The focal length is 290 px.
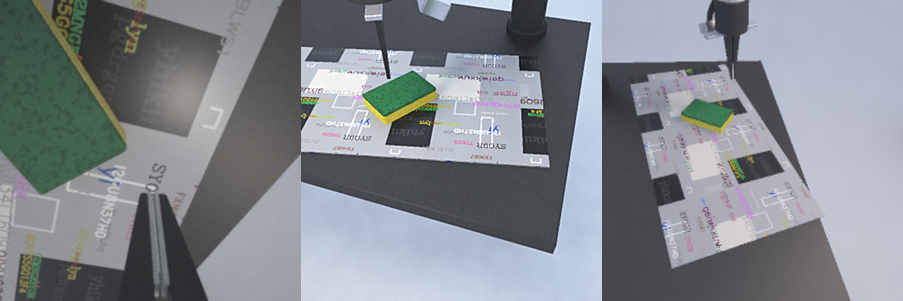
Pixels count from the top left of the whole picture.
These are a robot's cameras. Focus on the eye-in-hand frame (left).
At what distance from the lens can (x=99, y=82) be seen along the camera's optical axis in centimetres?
19.1

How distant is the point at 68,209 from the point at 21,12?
0.503 ft

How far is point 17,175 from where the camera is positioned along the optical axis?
218 millimetres

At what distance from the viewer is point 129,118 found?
20.5 cm

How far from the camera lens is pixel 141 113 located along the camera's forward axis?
0.670 ft

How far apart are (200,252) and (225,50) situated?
0.184m

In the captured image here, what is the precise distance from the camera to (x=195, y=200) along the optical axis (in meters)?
0.248

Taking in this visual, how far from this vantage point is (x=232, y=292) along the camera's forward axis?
1.466 m

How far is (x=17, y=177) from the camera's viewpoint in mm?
219

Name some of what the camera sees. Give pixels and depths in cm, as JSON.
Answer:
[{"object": "sponge", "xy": [27, 92], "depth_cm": 16.5}]

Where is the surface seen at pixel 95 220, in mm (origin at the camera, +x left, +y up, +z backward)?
(48, -61, -245)

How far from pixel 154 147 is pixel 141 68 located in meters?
0.060

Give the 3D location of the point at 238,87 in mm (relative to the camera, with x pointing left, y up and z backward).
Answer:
(-61, 44, -202)

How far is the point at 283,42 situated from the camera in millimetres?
194

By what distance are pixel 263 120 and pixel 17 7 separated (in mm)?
178
